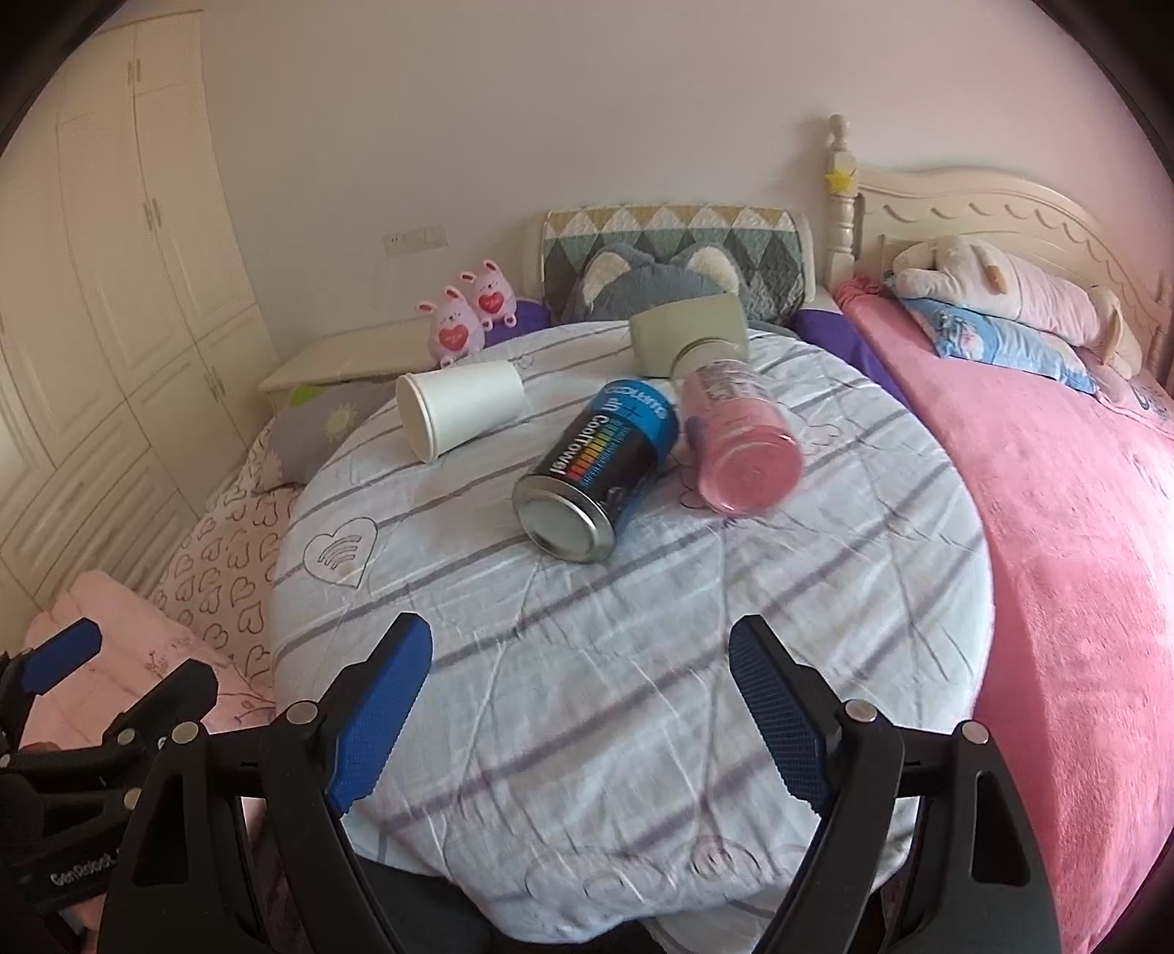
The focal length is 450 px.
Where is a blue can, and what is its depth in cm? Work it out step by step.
Location: (599, 474)
Opposite edges: (561, 434), (633, 500)
Size in pixels = √((633 − 561)² + (500 − 434)²) = 98 px
Real size ≈ 5.4 cm
Distance = focal length × real size ÷ size in pixels = 450 × 5.4 ÷ 98 = 24.8 cm
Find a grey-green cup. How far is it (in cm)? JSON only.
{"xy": [687, 327], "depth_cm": 37.0}
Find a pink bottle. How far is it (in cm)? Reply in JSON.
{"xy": [738, 445], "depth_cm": 23.6}
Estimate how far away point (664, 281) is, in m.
0.90
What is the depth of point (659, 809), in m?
0.15
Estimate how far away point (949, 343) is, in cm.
69.3
